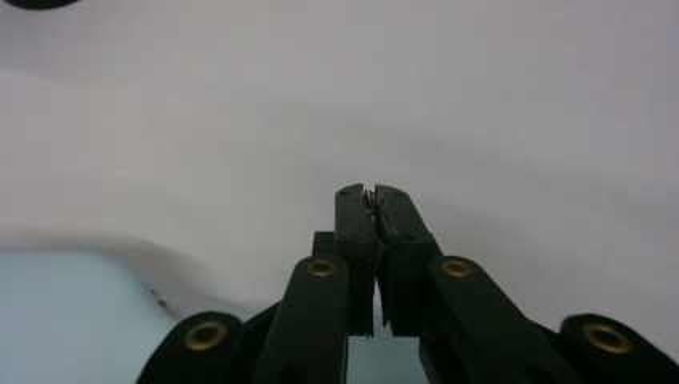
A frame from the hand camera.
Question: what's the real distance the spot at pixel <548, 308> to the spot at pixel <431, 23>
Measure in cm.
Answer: 15.9 cm

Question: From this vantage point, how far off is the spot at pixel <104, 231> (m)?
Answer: 0.166 m

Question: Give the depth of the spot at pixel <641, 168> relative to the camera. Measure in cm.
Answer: 16.3 cm

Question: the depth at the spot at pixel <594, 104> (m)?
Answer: 0.176 m

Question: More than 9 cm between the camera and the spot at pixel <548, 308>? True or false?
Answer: true

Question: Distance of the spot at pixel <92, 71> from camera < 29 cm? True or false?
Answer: true

